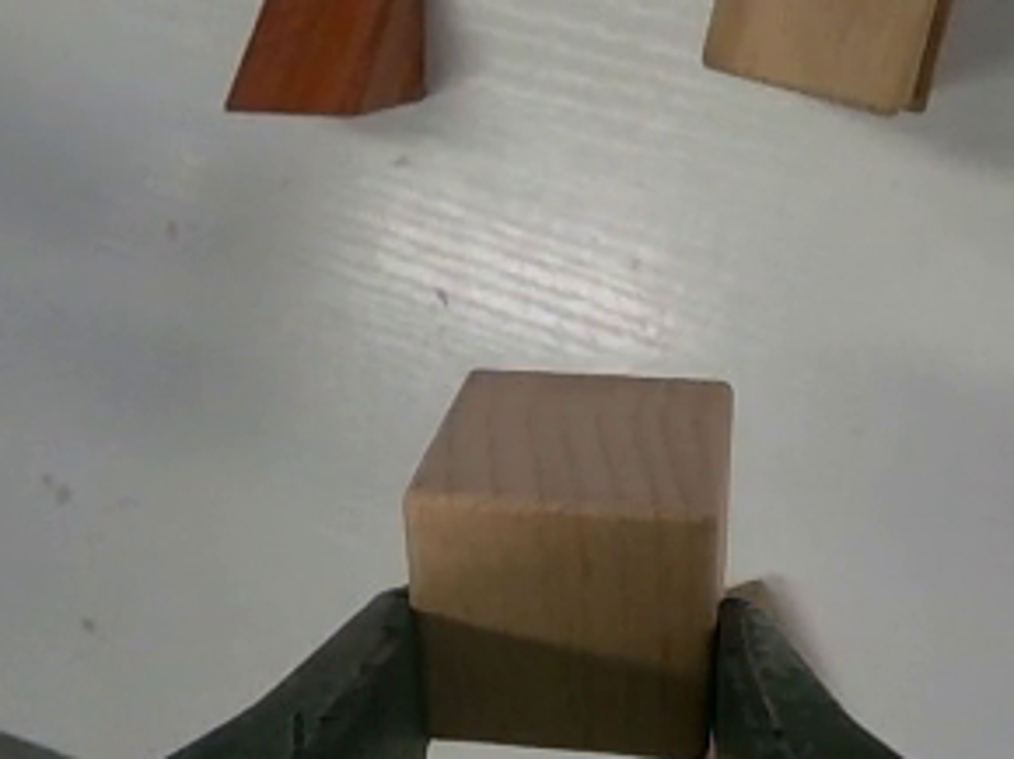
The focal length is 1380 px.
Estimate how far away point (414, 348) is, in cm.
33.7
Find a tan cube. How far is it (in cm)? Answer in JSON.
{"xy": [571, 494], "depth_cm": 12.8}
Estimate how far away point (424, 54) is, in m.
0.313
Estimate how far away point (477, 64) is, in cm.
31.1
